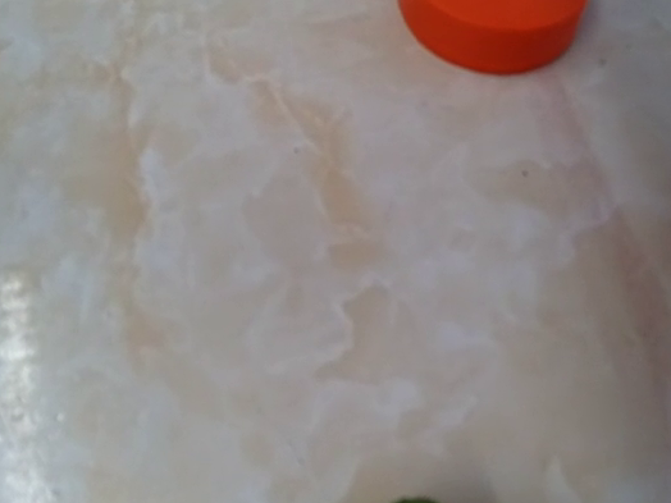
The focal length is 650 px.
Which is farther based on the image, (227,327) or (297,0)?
(297,0)

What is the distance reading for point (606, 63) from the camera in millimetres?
170

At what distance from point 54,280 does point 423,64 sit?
4.25 inches

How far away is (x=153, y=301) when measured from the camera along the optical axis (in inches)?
5.63

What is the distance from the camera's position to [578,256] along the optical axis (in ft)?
0.482

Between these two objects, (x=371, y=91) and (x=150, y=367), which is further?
(x=371, y=91)

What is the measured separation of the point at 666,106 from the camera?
0.540ft

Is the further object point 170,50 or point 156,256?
point 170,50

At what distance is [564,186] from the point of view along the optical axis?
15.4 cm

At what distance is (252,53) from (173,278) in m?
0.066

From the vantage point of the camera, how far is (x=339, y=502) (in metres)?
0.126

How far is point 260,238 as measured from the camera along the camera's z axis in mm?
149

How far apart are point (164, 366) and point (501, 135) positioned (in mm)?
98

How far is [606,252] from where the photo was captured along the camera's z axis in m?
0.147

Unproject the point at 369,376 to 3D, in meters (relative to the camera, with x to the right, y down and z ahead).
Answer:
(0.007, 0.026, 0.136)

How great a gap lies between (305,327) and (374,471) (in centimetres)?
3.4

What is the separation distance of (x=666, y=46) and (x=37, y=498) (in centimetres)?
20.0

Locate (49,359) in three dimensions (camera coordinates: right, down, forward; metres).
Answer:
(-0.064, 0.024, 0.138)

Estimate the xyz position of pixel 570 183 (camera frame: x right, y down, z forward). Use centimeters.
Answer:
(5.8, -1.7, 15.5)

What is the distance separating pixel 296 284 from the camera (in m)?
0.145

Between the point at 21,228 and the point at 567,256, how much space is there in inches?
5.16
